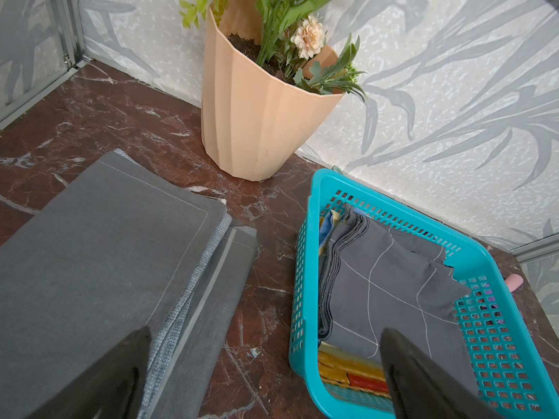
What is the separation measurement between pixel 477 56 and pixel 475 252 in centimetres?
29.7

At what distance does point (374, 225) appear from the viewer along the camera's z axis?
34.3 centimetres

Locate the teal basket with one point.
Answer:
(304, 253)

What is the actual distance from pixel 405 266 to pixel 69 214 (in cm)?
45.0

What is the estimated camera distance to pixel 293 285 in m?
0.342

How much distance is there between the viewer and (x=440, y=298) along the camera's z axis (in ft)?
1.266

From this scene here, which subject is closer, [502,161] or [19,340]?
[19,340]

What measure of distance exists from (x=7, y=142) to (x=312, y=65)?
399 millimetres

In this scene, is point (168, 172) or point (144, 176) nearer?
point (144, 176)

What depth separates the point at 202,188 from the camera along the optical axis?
14.05 inches

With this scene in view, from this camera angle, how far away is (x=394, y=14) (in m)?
0.359

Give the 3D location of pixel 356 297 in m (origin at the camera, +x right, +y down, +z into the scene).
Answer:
(0.100, 0.108, 0.316)

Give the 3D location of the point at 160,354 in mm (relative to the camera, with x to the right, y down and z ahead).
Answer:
(-116, 132, 221)

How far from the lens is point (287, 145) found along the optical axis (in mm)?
330

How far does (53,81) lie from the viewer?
36.6 cm

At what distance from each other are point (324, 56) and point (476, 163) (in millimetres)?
429

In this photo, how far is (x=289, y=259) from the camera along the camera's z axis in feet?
1.190

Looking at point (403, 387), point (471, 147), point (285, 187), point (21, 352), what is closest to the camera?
point (403, 387)
